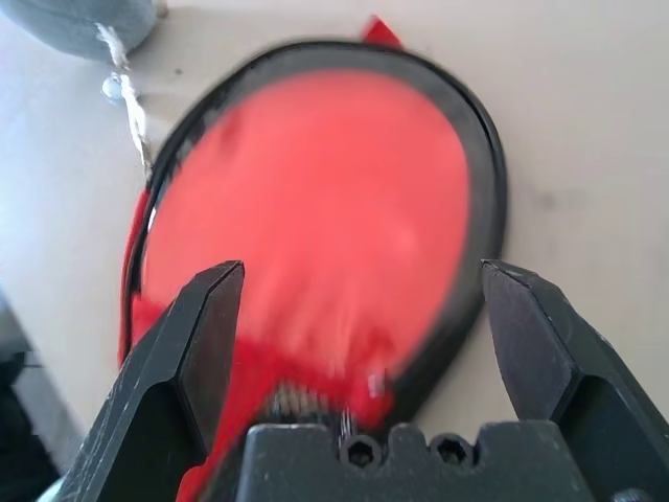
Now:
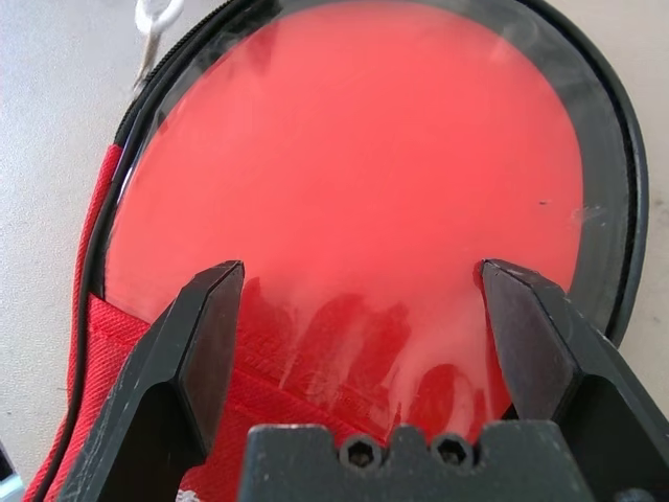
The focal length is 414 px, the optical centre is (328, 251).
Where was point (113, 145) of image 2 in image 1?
[143, 191]
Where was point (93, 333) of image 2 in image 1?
[135, 322]
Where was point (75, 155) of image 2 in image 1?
[116, 202]
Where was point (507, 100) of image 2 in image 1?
[413, 132]
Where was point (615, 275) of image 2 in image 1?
[491, 242]
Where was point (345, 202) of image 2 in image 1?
[305, 213]
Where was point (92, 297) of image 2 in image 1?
[134, 297]
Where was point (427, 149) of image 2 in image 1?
[359, 171]
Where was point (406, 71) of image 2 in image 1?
[343, 120]
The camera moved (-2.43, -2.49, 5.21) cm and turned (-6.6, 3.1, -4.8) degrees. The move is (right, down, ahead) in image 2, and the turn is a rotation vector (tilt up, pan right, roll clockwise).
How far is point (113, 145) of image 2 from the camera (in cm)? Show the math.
Same point in image 1: (143, 191)
Lens distortion: small
With the camera's turn undone = (143, 191) rotated by (6.6, -3.1, 4.8) degrees = (118, 122)
Shift in y = 122 − 145 = -23 px
Pixels from centre = 122 − 251 = -129 px
Depth = (focal length × move down − pixels from centre × move ahead) ÷ shift = (414 × (-2.49) − (-129) × 5.21) ÷ (-23) = (-1030.86 − (-672.09)) ÷ (-23) = -358.77 ÷ (-23) = 15.6 cm
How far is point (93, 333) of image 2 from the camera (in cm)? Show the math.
Same point in image 1: (135, 322)
Lens distortion: small
With the camera's turn undone = (135, 322) rotated by (6.6, -3.1, 4.8) degrees = (106, 257)
Shift in y = 257 − 333 = -76 px
Pixels from centre = 257 − 251 = 6 px
Depth = (focal length × move down − pixels from centre × move ahead) ÷ shift = (414 × (-2.49) − 6 × 5.21) ÷ (-76) = (-1030.86 − 31.26) ÷ (-76) = -1062.12 ÷ (-76) = 14.0 cm
